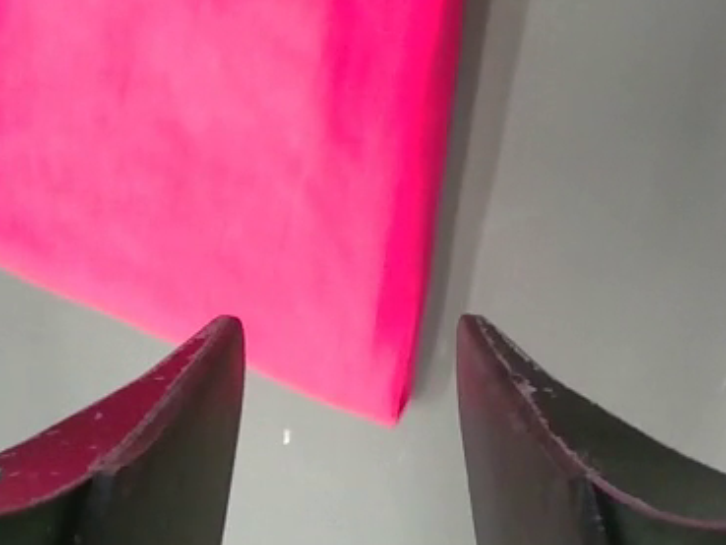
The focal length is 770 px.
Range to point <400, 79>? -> 20.1 cm
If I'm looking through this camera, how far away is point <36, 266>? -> 29.2 cm
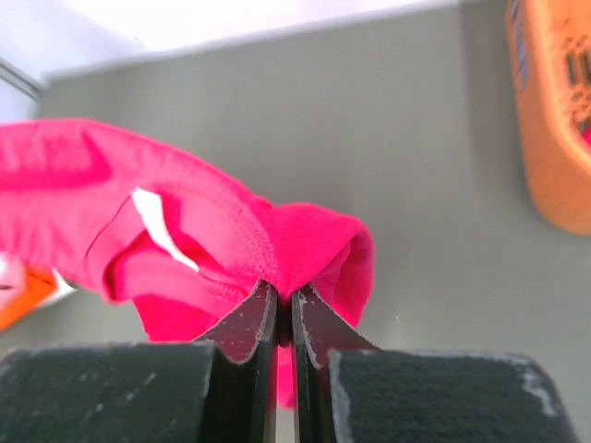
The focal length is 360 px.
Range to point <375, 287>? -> 44.1 cm
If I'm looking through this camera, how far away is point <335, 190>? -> 49.7 cm
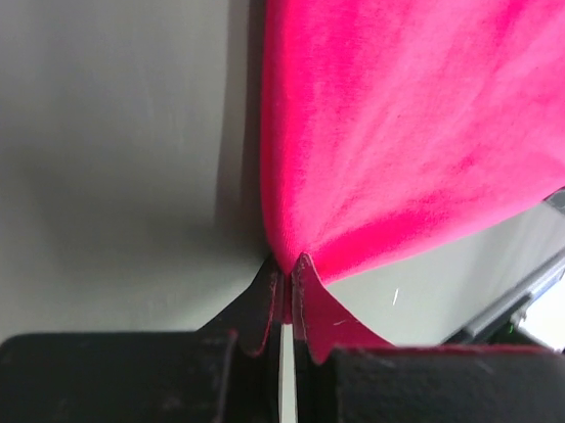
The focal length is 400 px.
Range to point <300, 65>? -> 11.2 cm
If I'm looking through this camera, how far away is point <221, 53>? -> 9.9 cm
